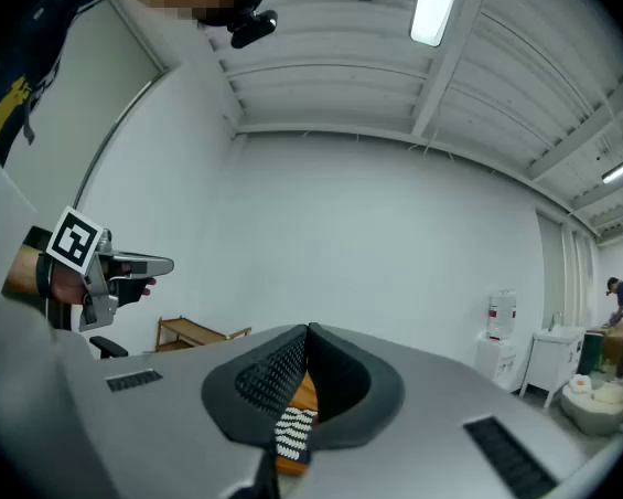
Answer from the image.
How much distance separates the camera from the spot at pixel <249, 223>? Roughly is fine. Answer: About 1.56m.
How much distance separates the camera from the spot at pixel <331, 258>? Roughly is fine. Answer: About 1.44m.
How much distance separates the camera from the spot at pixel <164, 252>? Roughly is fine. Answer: About 1.10m.
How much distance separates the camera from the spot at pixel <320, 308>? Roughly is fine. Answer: About 1.35m.
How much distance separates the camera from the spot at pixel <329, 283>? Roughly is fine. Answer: About 1.40m.
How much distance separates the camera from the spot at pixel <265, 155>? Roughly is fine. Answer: About 1.74m.
